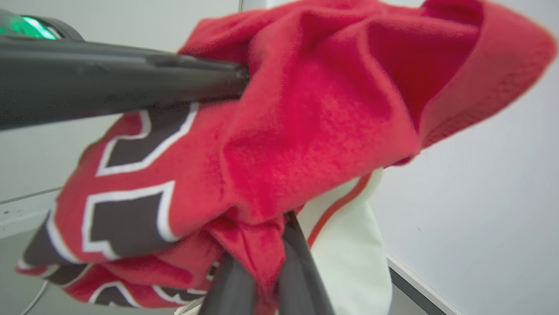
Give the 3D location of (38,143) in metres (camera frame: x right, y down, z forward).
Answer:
(-0.539, -0.032, 0.492)

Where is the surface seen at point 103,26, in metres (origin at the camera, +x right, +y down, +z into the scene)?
(-0.405, -0.302, 0.537)

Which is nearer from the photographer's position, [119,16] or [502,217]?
[502,217]

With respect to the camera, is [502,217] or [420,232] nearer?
[502,217]

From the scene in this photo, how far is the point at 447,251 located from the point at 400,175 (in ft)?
0.70

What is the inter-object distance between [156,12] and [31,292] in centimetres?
65.8

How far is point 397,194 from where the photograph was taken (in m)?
0.64

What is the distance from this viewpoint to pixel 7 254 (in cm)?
41.9

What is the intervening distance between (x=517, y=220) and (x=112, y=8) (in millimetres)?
968

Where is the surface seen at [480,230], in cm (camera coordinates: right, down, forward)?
(43.8, 15.8, 50.1)

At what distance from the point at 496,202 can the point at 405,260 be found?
286mm

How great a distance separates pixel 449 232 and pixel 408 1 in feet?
1.73

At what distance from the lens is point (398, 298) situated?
598 mm

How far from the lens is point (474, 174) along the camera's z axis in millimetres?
492

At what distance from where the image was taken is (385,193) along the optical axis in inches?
26.16

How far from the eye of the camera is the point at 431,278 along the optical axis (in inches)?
23.63

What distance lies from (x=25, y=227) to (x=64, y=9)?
485 millimetres

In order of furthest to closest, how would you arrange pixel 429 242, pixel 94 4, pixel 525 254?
pixel 429 242 → pixel 94 4 → pixel 525 254

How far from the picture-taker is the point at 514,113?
427 mm

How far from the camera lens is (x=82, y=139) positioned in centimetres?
56.7

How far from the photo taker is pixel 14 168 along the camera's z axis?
45.7 cm

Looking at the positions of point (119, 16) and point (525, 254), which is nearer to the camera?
point (525, 254)

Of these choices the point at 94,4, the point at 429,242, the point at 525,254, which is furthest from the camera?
the point at 429,242
